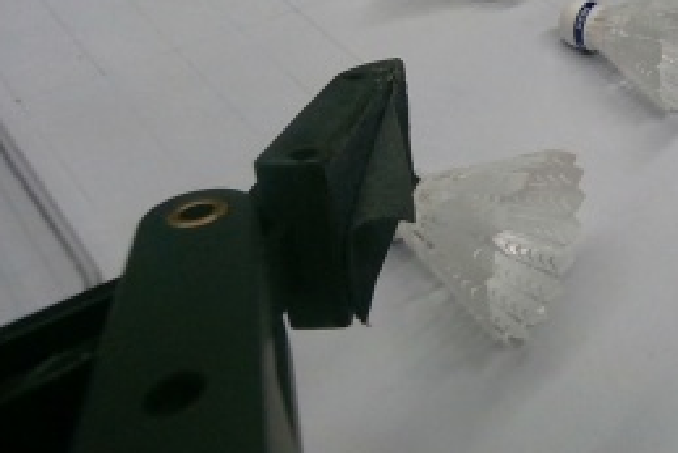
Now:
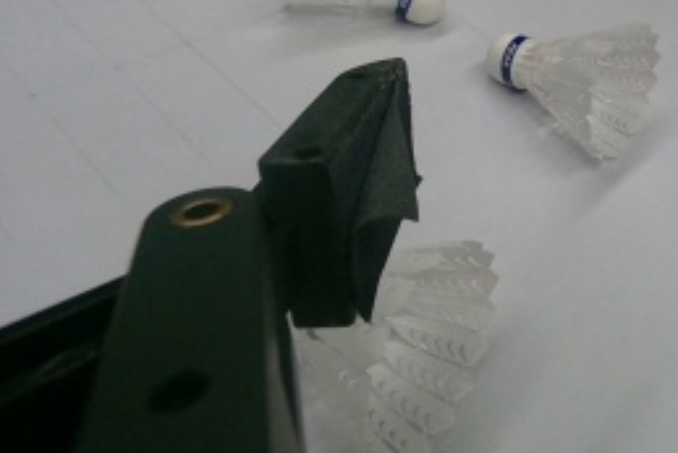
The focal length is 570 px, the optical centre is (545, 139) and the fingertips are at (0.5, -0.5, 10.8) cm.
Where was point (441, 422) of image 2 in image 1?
[536, 316]
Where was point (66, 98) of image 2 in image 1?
[202, 51]
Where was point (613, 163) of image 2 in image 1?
out of view
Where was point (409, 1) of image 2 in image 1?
out of view
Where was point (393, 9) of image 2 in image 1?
out of view
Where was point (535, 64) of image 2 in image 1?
[606, 24]
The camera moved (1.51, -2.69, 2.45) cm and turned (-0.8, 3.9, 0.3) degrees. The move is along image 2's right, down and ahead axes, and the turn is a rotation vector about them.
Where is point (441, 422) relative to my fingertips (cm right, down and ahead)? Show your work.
In image 1: (536, 316)
Lens distortion: small
Corrected for the turn = (536, 316) rotated by (0.8, -3.9, -0.3) degrees = (498, 308)
Parallax in y = 308 − 422 = -114 px
Pixels from centre = 308 − 139 = 169 px
Depth = (focal length × move down − pixels from centre × move ahead) ÷ parallax = (570 × (-2.69) − 169 × 2.45) ÷ (-114) = (-1533.3 − 414.05) ÷ (-114) = -1947.35 ÷ (-114) = 17.1 cm
Right of the camera = (x − centre x) × depth ÷ focal length = (441 − 545) × 17.1 ÷ 570 = -3.1 cm
Down from the camera = (y − centre y) × depth ÷ focal length = (422 − 139) × 17.1 ÷ 570 = 8.5 cm
From the fingertips = (right, down, depth) − fingertips = (-3.1, 8.5, 17.1) − (0.5, -0.5, 10.8) = (-3.6, 9.0, 6.3) cm
Is that point where the fingertips would close? no
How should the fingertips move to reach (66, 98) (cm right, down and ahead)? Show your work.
In image 1: (202, 51)
Lens distortion: small
Corrected for the turn = (202, 51) rotated by (0.8, -3.9, -0.3) degrees = (145, 41)
Parallax in x = 145 − 66 = 79 px
Pixels from centre = 145 − 545 = -400 px
Depth = (focal length × move right − pixels from centre × move ahead) ÷ parallax = (570 × 1.51 − (-400) × 2.45) ÷ 79 = (860.7 − (-980)) ÷ 79 = 1840.7 ÷ 79 = 23.3 cm
Right of the camera ≈ -19.8 cm
Down from the camera ≈ -1.7 cm
From the fingertips = (right, down, depth) − fingertips = (-19.8, -1.7, 23.3) − (0.5, -0.5, 10.8) = (-20.3, -1.2, 12.5) cm
Is that point where the fingertips would close? no
